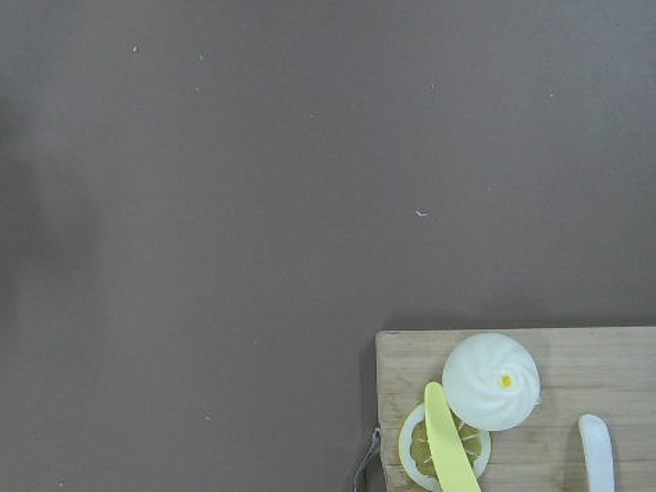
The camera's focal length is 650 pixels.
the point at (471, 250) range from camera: 17.8 inches
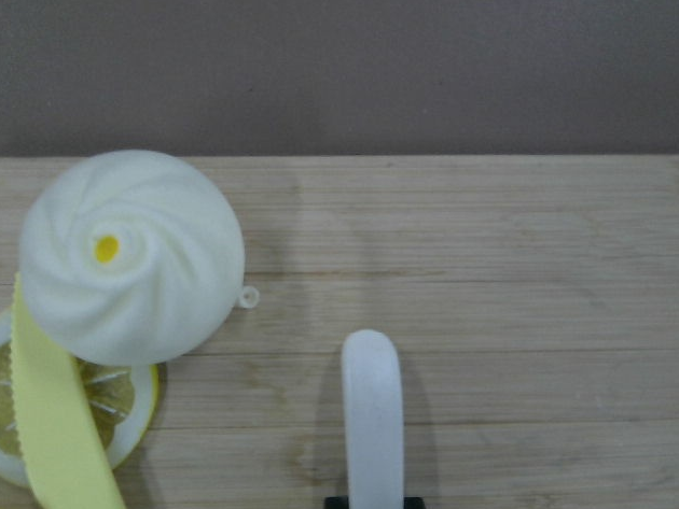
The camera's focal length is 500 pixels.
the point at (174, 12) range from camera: 7.0 inches
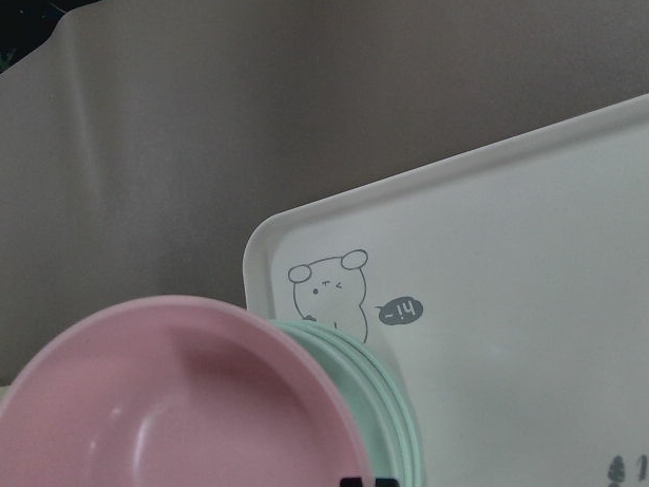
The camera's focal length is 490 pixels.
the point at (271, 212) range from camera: 13.8 inches
